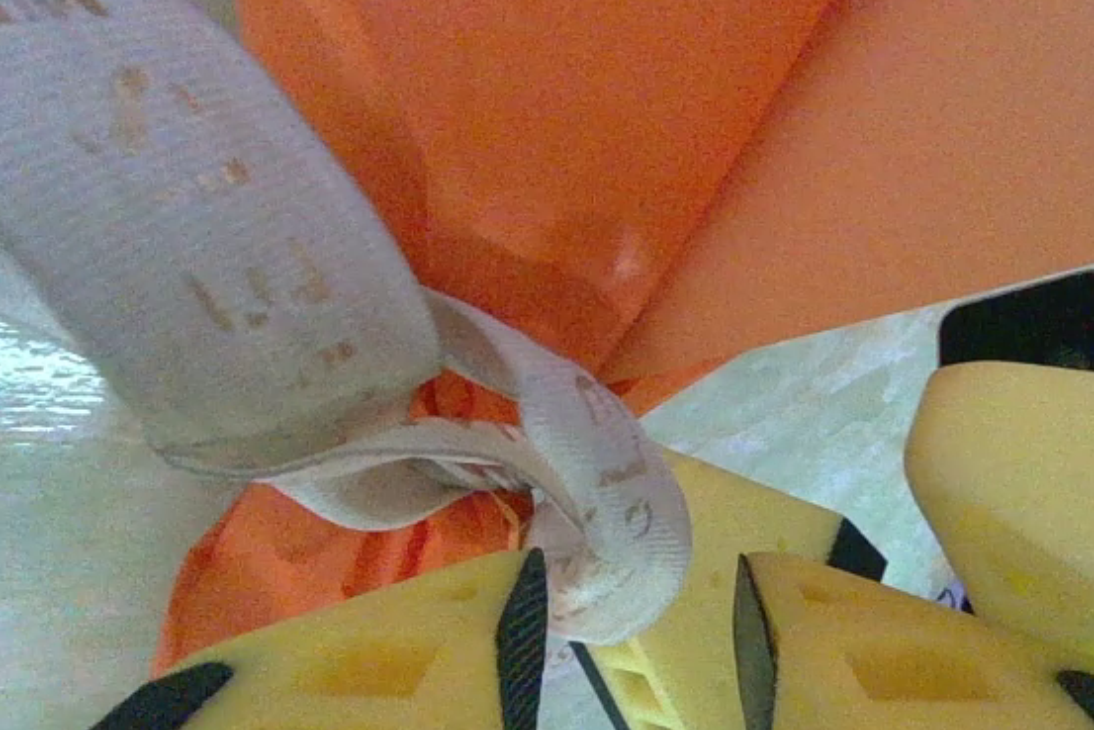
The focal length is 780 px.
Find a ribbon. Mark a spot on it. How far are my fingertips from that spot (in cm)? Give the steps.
Where the fingertips would meet: pixel (639, 541), depth ≈ 9.5 cm
Ribbon: pixel (236, 279), depth ≈ 6.0 cm
Ahead = object depth − fingertip depth = 6.0 − 9.5 = -3.5 cm
Right of the fingertips ≈ -3.2 cm
Down from the fingertips ≈ -3.1 cm
Total distance = √(ahead² + right² + down²) = √((-3.5)² + (-3.2)² + (-3.1)²) = 5.7 cm
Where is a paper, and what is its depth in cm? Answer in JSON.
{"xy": [651, 82], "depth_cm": 8.3}
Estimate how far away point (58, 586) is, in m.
0.132
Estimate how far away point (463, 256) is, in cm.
9.0
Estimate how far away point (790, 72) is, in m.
0.087
